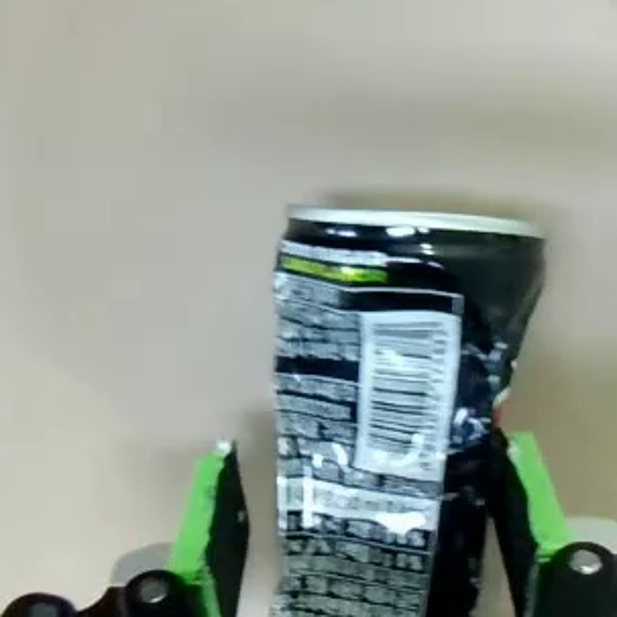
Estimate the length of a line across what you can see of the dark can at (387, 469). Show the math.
Real span: about 3.9 cm
Edge pixels: (277, 464), (491, 474)
Span in pixels = sqrt((491 - 277)^2 + (474 - 464)^2) = 214 px
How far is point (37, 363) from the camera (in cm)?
18.8
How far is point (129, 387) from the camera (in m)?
0.183
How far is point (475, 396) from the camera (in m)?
0.126
